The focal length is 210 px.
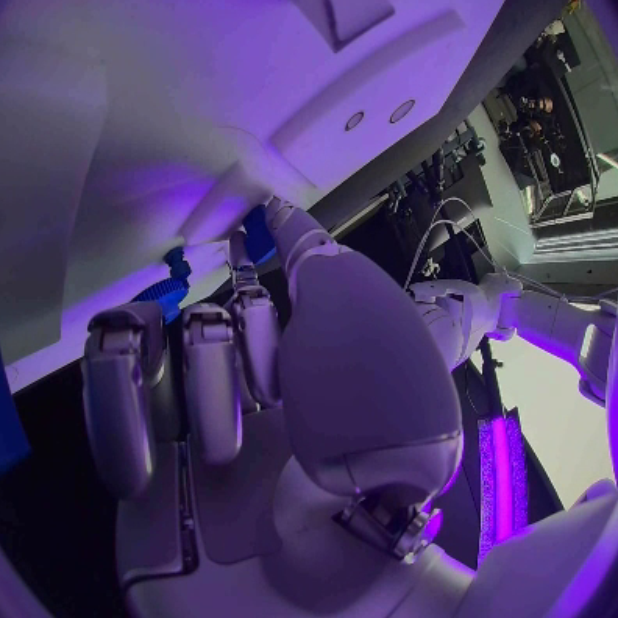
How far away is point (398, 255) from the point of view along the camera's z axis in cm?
228.4

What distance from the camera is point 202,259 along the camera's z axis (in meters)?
0.162

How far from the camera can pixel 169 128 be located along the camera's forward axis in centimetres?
4.4

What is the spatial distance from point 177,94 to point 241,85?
0.021 m

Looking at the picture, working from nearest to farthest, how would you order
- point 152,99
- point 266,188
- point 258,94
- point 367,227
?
point 152,99
point 258,94
point 266,188
point 367,227

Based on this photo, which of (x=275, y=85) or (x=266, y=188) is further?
(x=266, y=188)

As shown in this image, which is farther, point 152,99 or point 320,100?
point 320,100

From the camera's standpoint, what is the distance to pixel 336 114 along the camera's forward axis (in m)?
0.081

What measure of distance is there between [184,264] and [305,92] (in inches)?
4.15

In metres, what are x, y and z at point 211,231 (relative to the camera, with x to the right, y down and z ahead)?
(-0.058, -0.036, 0.112)

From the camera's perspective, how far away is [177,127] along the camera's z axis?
0.046 m

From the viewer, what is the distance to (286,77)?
0.179 feet

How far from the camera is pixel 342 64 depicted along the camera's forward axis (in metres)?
0.061

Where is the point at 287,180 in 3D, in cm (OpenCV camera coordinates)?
(-1.3, -6.8, 12.6)

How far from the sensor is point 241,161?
83 mm

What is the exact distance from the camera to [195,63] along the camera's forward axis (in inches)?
1.27

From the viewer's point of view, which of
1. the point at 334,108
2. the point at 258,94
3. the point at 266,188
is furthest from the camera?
the point at 266,188

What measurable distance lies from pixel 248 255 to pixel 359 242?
8.004 ft

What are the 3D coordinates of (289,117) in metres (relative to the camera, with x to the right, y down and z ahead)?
(-0.008, -0.068, 0.077)

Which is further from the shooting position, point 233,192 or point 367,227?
point 367,227

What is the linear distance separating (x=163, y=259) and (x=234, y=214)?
55mm

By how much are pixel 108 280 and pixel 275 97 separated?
0.113 meters

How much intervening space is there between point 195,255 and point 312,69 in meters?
0.131
